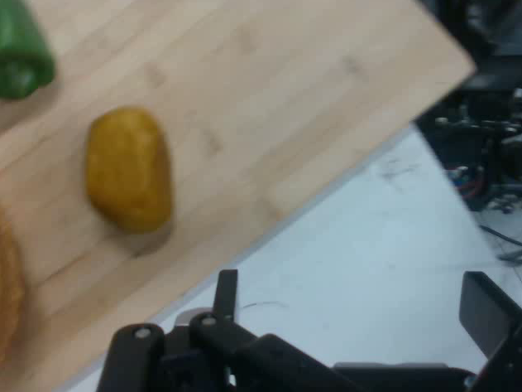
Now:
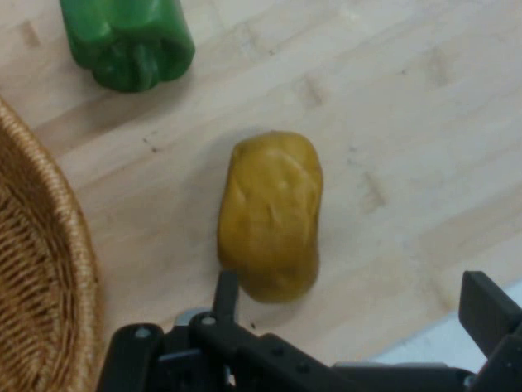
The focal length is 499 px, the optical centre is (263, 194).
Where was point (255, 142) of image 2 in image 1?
[103, 117]
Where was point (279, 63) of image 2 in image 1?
[126, 57]
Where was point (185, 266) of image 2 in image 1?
[80, 222]
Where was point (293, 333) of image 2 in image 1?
[166, 255]
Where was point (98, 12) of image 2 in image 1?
out of view
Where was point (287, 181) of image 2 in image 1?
[127, 141]
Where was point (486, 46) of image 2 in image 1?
[277, 18]
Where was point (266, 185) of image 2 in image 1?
[112, 146]
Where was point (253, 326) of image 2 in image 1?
[137, 256]
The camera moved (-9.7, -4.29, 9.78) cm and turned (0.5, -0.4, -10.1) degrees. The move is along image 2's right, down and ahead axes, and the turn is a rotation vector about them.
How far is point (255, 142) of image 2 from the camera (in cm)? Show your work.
Same point in image 1: (103, 117)
Lens distortion: small
Corrected for the turn = (103, 117) rotated by (-0.5, 0.4, 10.1) degrees = (123, 95)
Disparity in x = 123 - 255 = -132 px
Pixels from centre = 123 - 263 = -140 px
Depth = (focal length * move right - pixels from centre * move ahead) / disparity = (499 * (-9.7) - (-140) * 9.78) / (-132) = (-4840.3 - (-1369.2)) / (-132) = -3471.1 / (-132) = 26.3 cm
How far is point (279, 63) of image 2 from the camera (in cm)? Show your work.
Same point in image 1: (126, 57)
Lens distortion: small
Corrected for the turn = (126, 57) rotated by (-0.5, 0.4, 10.1) degrees = (156, 40)
Disparity in x = 156 - 279 = -123 px
Pixels from centre = 156 - 263 = -107 px
Depth = (focal length * move right - pixels from centre * move ahead) / disparity = (499 * (-9.7) - (-107) * 9.78) / (-123) = (-4840.3 - (-1046.46)) / (-123) = -3793.84 / (-123) = 30.8 cm
